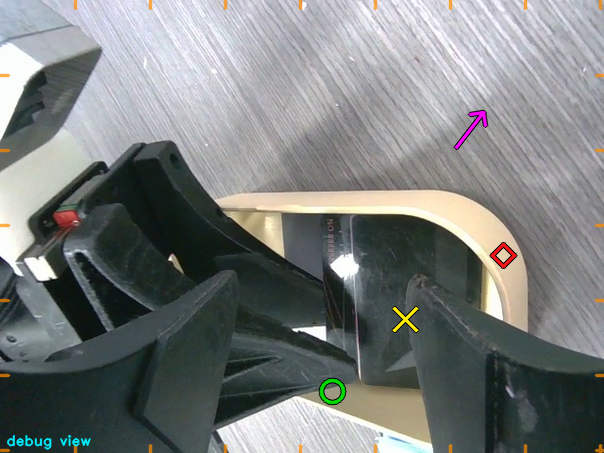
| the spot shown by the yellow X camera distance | 7.0 inches |
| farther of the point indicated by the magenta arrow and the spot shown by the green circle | the spot shown by the green circle |
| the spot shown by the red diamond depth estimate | 5.5 inches |
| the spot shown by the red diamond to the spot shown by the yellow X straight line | 2.2 inches |
